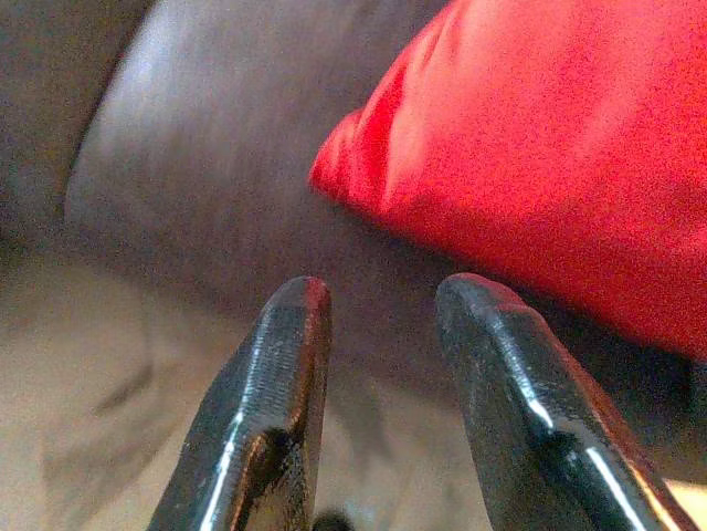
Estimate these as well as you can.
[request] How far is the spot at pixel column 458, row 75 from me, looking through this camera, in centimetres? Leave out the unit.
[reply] 22.7
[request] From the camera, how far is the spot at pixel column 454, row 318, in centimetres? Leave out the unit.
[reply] 9.1
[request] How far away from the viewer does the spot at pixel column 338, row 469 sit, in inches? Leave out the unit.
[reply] 24.0
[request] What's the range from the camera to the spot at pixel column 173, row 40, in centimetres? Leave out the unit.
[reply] 32.3
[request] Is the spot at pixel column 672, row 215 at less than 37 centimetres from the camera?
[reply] Yes
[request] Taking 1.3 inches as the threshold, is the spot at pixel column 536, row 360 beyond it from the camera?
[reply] Yes
